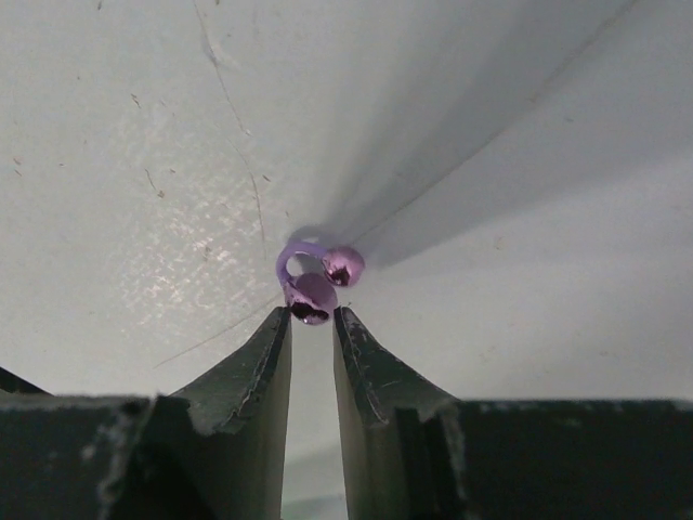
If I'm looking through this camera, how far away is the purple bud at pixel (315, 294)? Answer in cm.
Around 15.1 cm.
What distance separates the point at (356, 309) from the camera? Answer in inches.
Depth: 6.6 in.
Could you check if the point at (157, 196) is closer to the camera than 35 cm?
Yes.
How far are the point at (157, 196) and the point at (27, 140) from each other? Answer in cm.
About 4.4 cm.
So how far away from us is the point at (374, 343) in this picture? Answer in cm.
Estimated at 10.9 cm.
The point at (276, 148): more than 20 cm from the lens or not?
No.
